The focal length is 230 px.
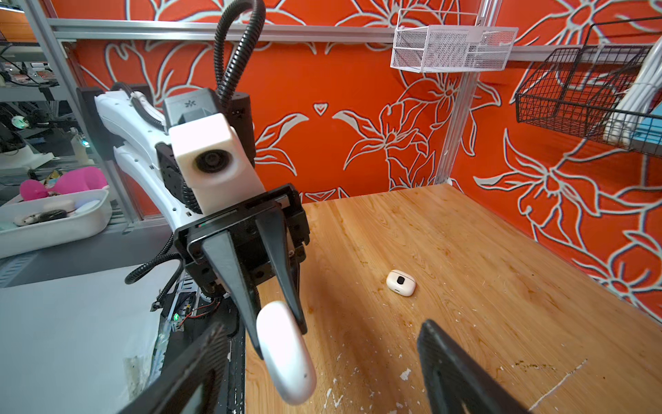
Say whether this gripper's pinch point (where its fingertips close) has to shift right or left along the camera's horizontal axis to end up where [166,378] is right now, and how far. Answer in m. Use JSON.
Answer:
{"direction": "left", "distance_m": 0.043}

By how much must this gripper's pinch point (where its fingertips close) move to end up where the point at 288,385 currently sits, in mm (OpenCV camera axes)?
(-16, 35, 20)

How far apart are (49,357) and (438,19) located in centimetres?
105.3

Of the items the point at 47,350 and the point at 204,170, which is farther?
the point at 47,350

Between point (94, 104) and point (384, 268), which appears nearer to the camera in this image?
point (94, 104)

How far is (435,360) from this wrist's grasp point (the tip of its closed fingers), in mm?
43

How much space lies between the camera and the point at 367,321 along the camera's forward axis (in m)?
0.409

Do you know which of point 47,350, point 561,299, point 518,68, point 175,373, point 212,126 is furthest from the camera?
point 518,68

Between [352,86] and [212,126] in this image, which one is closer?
[212,126]

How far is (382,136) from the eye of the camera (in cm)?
76.4

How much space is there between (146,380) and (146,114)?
0.345 m

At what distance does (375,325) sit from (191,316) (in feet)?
1.053

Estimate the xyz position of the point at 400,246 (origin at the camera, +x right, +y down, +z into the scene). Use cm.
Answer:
(18.9, 10.8, 57.1)

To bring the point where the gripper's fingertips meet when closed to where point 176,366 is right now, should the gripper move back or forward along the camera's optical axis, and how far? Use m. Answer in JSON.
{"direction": "back", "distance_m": 0.025}

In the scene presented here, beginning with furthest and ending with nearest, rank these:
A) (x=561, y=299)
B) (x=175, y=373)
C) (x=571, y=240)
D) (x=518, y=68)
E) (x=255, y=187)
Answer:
(x=518, y=68) > (x=571, y=240) > (x=561, y=299) > (x=255, y=187) > (x=175, y=373)

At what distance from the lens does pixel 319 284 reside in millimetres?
474

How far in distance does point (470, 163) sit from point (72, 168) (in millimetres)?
1465

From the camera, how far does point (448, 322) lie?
410 mm

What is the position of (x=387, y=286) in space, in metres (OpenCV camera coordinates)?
(0.130, 0.166, 0.471)

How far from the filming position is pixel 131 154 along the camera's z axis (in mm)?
349

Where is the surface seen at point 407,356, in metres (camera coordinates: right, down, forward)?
(0.132, 0.229, 0.362)

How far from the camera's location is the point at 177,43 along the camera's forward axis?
51.7cm

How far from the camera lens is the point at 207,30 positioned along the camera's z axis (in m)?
0.505

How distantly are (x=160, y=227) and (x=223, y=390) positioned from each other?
1.526ft

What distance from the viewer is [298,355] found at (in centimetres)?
11.7

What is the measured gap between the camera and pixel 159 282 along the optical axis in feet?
1.548

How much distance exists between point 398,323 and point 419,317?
0.042 meters
